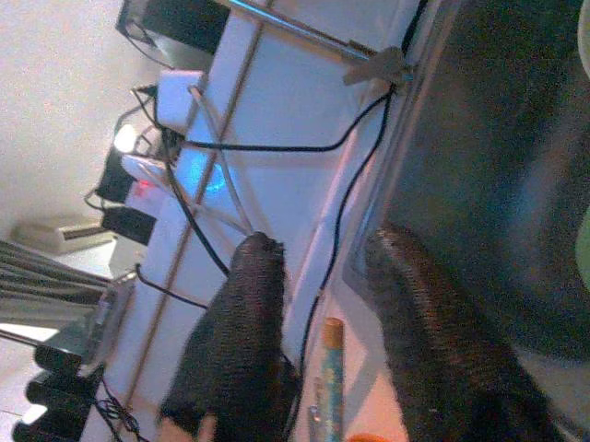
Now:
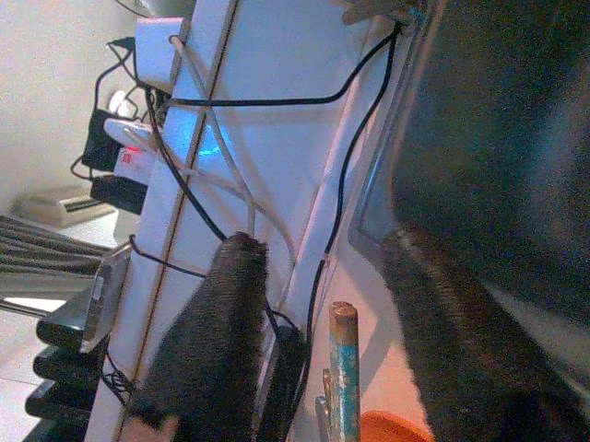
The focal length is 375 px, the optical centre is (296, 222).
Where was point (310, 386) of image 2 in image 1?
[300, 417]
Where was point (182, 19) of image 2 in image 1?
[201, 73]
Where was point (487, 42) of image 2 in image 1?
[470, 106]
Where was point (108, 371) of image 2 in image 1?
[102, 397]
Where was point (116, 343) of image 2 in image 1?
[112, 370]
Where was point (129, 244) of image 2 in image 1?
[134, 272]
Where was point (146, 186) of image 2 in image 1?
[154, 218]
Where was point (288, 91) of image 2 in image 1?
[292, 139]
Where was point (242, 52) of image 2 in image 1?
[253, 102]
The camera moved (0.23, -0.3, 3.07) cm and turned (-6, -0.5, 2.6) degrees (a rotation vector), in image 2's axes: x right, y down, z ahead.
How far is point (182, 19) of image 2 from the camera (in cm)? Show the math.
In image 1: (201, 73)
Lens distortion: small
With the camera's turn undone = (201, 73) rotated by (6, 0.5, -2.6) degrees = (192, 31)
Parallax in y = 31 - 19 = 12 px
Pixels from centre = 31 - 222 = -191 px
Depth = (focal length * move down - pixels from centre * move ahead) / parallax = (375 * (-0.3) - (-191) * 3.07) / 12 = (-112.5 - (-586.37)) / 12 = 473.87 / 12 = 39.5 cm
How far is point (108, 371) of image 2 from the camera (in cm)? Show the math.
In image 1: (102, 397)
Lens distortion: small
With the camera's turn undone = (102, 397) rotated by (6, 0.5, -2.6) degrees = (121, 359)
Parallax in x = 121 - 108 = 13 px
Pixels from centre = 121 - 296 = -175 px
Depth = (focal length * move right - pixels from centre * move ahead) / parallax = (375 * 0.23 - (-175) * 3.07) / 13 = (86.25 - (-537.25)) / 13 = 623.5 / 13 = 48.0 cm
